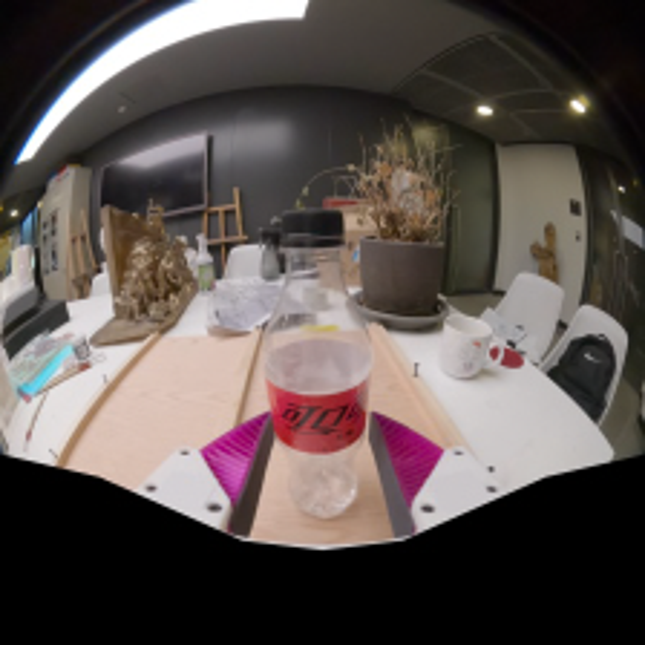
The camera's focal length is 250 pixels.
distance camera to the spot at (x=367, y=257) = 57.3cm
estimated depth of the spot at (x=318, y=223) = 11.3cm
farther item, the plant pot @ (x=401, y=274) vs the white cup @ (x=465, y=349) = the plant pot
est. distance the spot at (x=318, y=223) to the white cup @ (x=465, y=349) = 34.3cm
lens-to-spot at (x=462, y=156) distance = 255.1cm
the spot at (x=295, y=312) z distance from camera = 12.2cm
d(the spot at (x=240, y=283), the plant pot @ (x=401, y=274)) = 65.8cm
